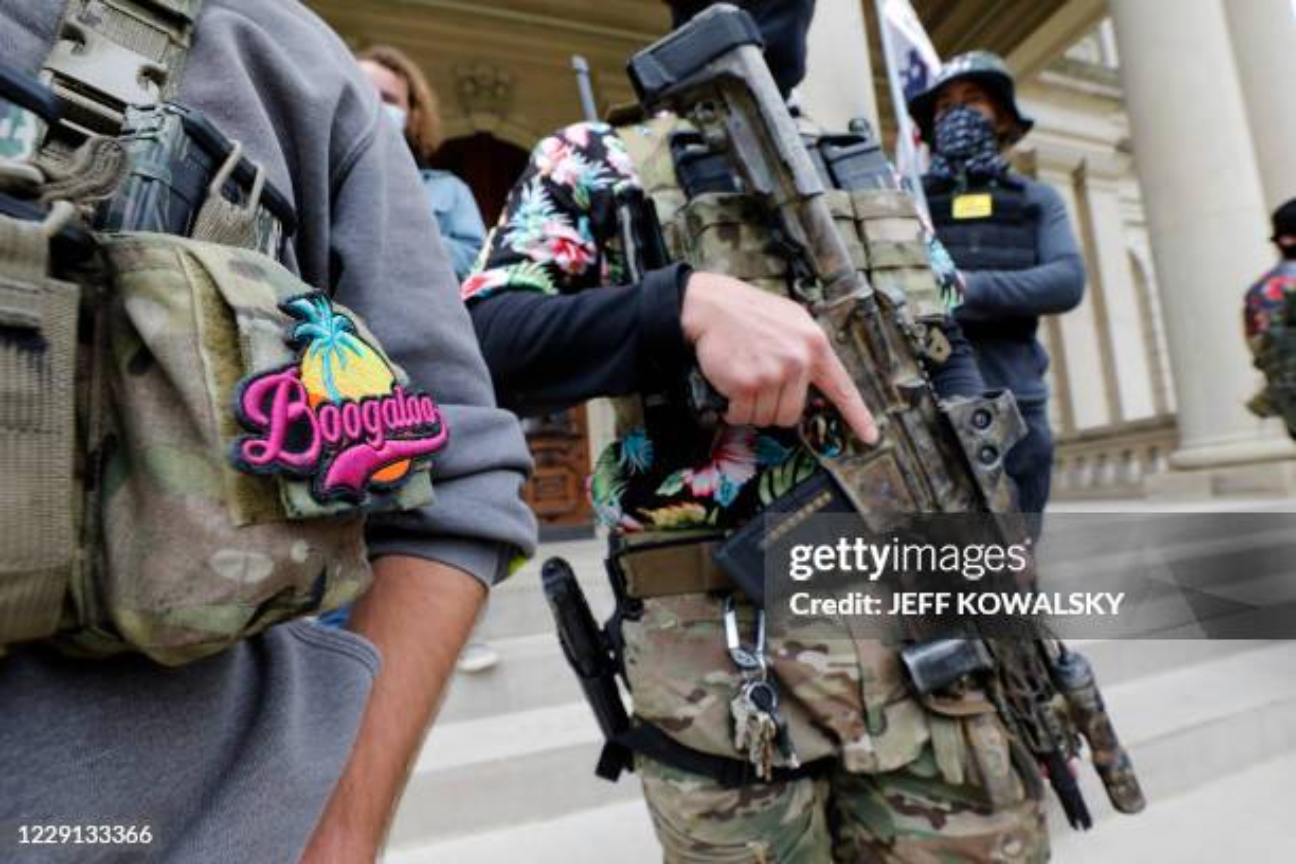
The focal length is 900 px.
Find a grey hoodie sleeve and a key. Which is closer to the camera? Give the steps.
Grey hoodie sleeve: at (433, 358), depth ≈ 45.5 cm
Key: at (774, 714), depth ≈ 65.9 cm
Comparison: 45.5 < 65.9
Closer: grey hoodie sleeve
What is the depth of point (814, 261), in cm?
72.5
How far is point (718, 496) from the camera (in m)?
0.71
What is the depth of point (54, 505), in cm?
29.3
